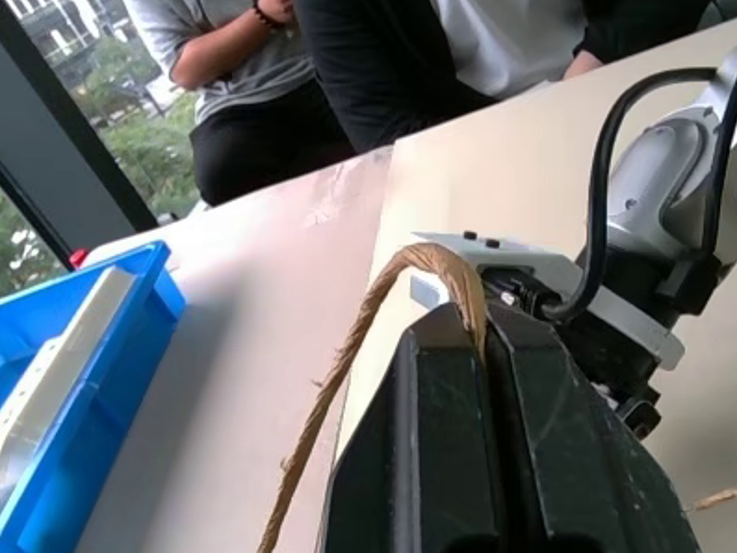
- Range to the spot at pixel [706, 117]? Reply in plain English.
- From the look of it, the spot at pixel [706, 117] is 27.3 cm from the camera.
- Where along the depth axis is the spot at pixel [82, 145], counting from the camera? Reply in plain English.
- In camera coordinates, the spot at pixel [82, 145] has a depth of 126.6 cm.
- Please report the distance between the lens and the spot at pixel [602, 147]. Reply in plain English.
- The camera sees the spot at pixel [602, 147] at a depth of 28.4 cm.
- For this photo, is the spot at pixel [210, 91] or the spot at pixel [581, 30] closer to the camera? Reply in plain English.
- Of the spot at pixel [210, 91] and the spot at pixel [581, 30], the one in front from the camera's view is the spot at pixel [581, 30].
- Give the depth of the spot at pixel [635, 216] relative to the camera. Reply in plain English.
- The scene depth at the spot at pixel [635, 216] is 27.7 cm.
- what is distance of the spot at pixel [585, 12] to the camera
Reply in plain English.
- The scene depth at the spot at pixel [585, 12] is 87.6 cm.
